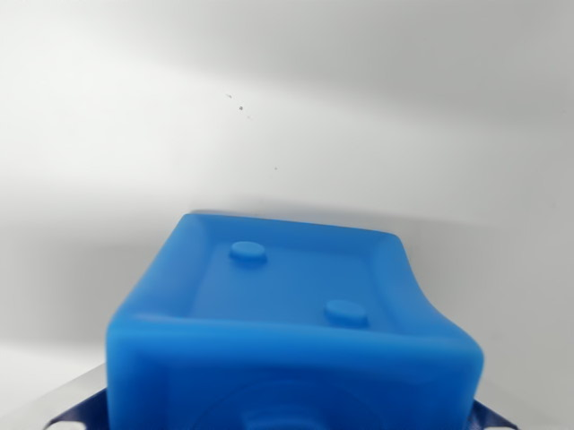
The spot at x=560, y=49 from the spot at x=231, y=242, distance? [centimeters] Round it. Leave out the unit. 8
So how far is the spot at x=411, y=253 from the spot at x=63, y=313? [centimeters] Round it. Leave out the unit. 9
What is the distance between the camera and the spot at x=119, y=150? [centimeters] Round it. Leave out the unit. 11
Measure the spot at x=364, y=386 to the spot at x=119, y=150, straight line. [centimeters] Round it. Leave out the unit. 8
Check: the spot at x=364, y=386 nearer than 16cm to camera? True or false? true
